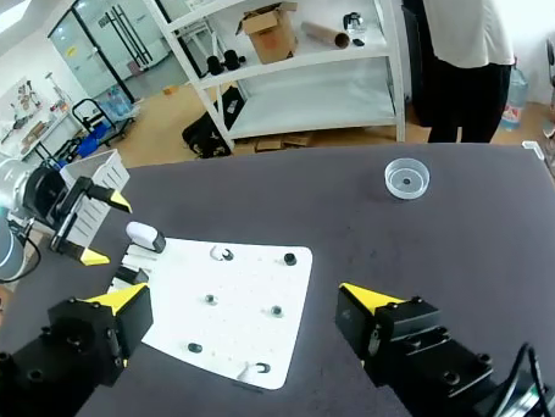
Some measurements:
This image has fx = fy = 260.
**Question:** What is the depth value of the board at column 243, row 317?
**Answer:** I'd estimate 10.3 inches.

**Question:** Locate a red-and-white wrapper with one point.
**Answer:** This image doesn't seem to have a red-and-white wrapper in it.

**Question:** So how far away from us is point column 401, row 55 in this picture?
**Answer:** About 54.4 inches from the camera.

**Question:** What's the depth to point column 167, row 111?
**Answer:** About 109.5 inches from the camera.

